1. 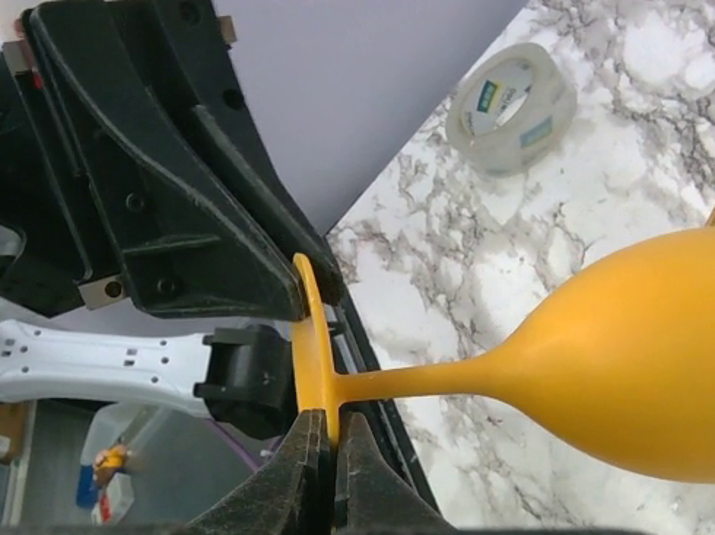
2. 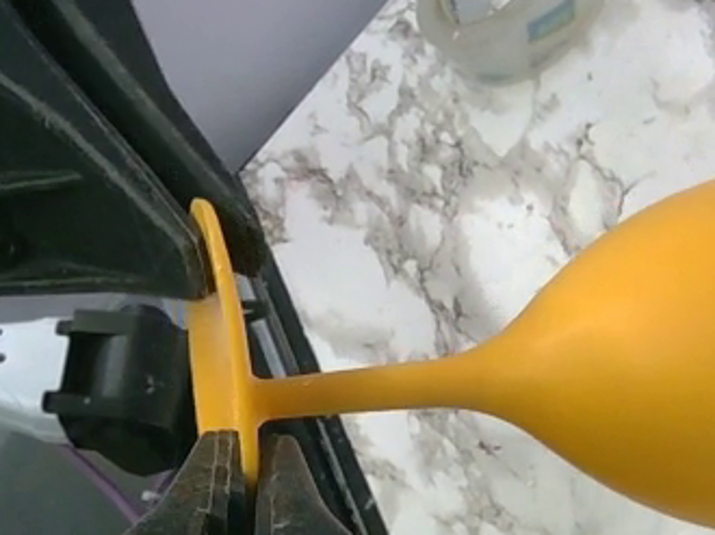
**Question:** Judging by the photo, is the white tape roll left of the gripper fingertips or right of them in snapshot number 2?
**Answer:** right

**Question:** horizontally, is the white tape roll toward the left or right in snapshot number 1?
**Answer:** right

